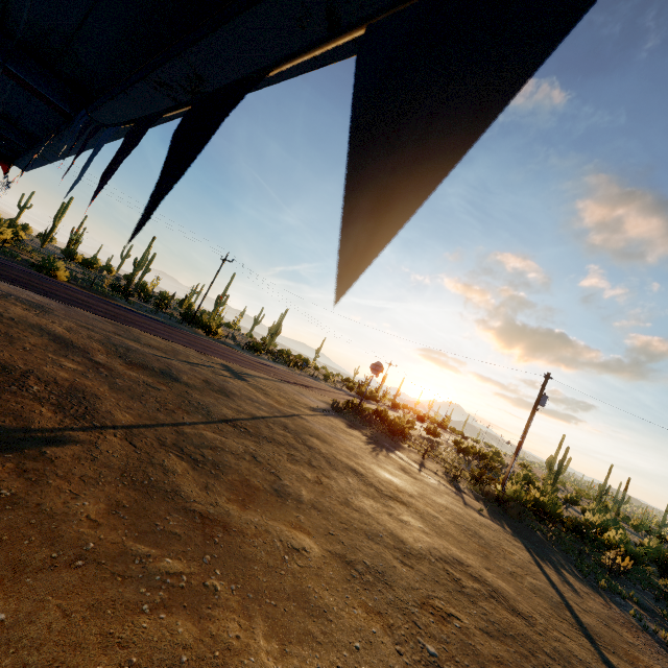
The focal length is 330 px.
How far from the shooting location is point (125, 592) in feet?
11.7

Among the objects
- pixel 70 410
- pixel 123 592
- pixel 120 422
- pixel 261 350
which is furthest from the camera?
pixel 261 350

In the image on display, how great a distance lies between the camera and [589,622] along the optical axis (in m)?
8.73

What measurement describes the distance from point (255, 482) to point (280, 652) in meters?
3.90

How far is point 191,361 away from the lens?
53.3 ft

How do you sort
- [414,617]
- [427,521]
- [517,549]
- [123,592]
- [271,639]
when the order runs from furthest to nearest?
[517,549] → [427,521] → [414,617] → [271,639] → [123,592]

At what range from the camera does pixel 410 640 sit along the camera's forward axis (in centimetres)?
489

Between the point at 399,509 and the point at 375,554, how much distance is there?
368 cm

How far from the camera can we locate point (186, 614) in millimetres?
3652

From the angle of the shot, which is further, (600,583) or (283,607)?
(600,583)

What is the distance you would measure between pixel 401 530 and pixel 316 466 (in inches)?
121

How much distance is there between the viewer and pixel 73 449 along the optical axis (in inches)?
217

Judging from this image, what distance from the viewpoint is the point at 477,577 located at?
801cm

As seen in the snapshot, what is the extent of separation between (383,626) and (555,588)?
8560 mm

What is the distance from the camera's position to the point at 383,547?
7.29m

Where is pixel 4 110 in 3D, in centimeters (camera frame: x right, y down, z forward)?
(-458, -311, 464)

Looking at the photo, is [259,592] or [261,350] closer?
[259,592]

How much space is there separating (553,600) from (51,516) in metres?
11.7

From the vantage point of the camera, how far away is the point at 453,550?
9000mm

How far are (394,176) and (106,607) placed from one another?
4754 mm

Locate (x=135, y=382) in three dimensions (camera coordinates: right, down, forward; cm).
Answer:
(-597, 146, 1003)

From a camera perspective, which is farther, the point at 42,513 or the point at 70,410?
the point at 70,410

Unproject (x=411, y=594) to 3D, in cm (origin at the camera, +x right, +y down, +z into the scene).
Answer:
(140, 470, 603)
